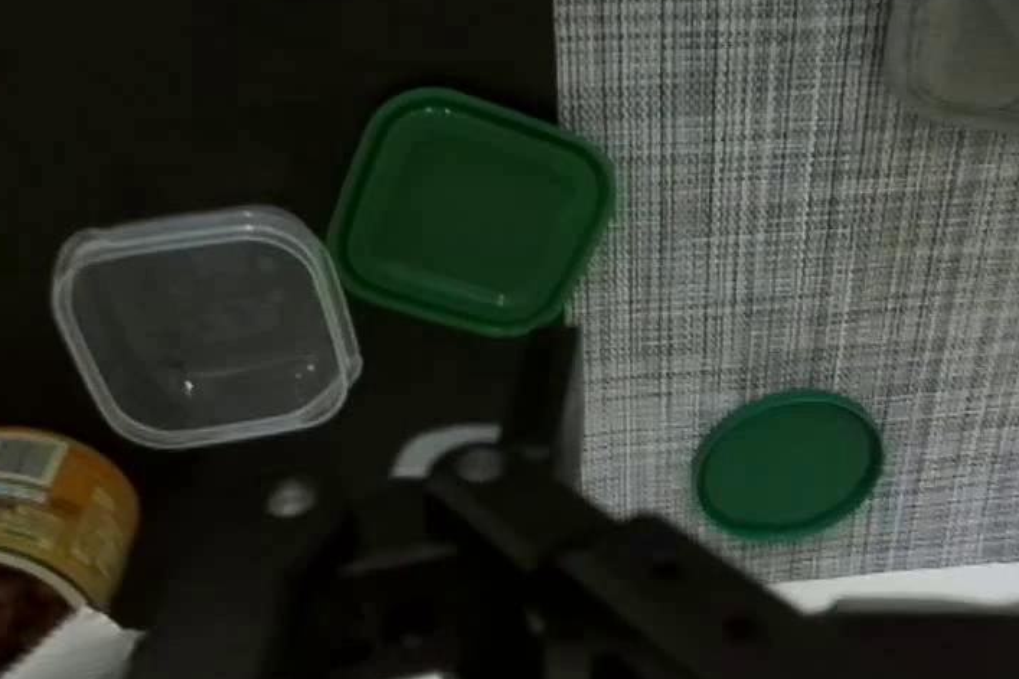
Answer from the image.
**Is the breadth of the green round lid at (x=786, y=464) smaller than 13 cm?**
Yes

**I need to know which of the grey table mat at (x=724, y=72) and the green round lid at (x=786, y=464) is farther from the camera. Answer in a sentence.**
My answer is the green round lid.

